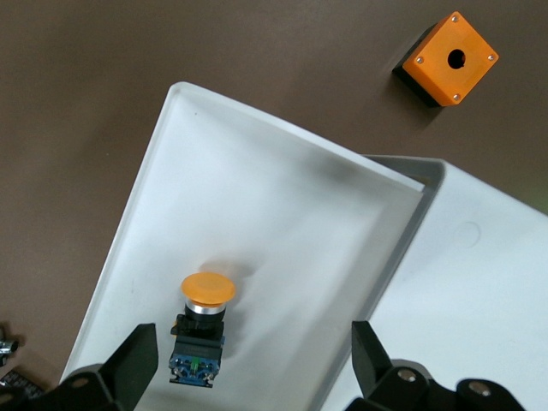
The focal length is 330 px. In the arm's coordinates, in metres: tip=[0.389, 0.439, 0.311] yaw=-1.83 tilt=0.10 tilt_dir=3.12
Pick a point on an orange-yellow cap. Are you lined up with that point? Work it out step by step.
Orange-yellow cap: pixel (206, 288)
Spot straight below the gripper: (257, 259)
Gap right in the picture ≈ -0.035 m
Gap up in the picture ≈ -0.010 m
Picture right, in the arm's axes = (cos(yaw), sin(yaw)) = (cos(-1.83), sin(-1.83)) = (-0.256, -0.967)
Picture up, in the arm's axes = (-sin(yaw), cos(yaw)) = (0.967, -0.256)
Move = gap right · picture right + gap up · picture up = -0.035 · (-0.256, -0.967) + (-0.010) · (0.967, -0.256) = (-0.001, 0.036) m
Goal = tip + move = (0.389, 0.439) + (-0.001, 0.036) = (0.388, 0.475) m
Distance to move = √((-0.001)² + 0.036²) = 0.036 m
Lined up (within 0.02 m)? 0.036 ≥ 0.02, so no
